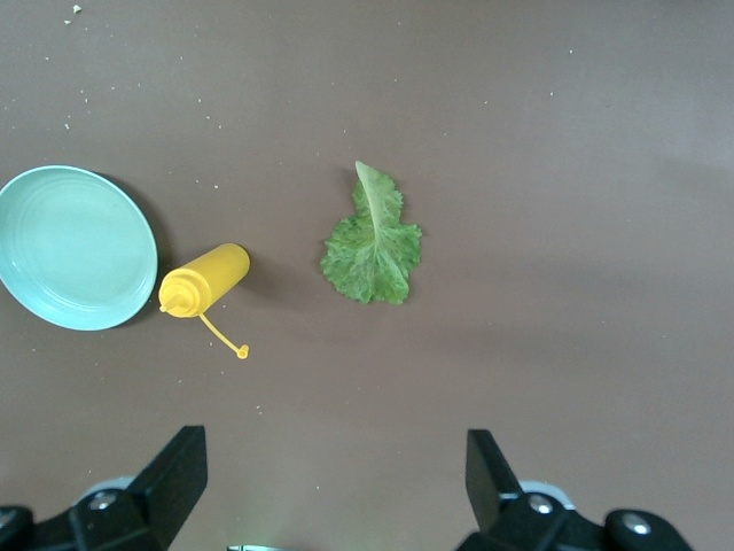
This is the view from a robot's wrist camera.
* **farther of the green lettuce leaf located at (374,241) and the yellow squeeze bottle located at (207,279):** the green lettuce leaf
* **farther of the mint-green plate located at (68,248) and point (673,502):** point (673,502)
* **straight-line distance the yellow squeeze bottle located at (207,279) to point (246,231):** 0.132 m
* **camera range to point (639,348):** 0.570 m
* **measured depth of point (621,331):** 0.564 m
